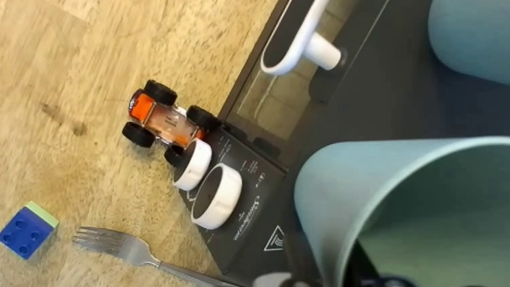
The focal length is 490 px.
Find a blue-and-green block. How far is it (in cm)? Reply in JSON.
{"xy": [31, 226], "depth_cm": 41.8}
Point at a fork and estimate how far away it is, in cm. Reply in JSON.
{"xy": [105, 240], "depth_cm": 46.5}
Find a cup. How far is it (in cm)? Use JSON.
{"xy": [473, 210], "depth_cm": 20.1}
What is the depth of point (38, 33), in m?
0.42
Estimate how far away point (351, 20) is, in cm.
27.2
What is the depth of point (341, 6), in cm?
27.8
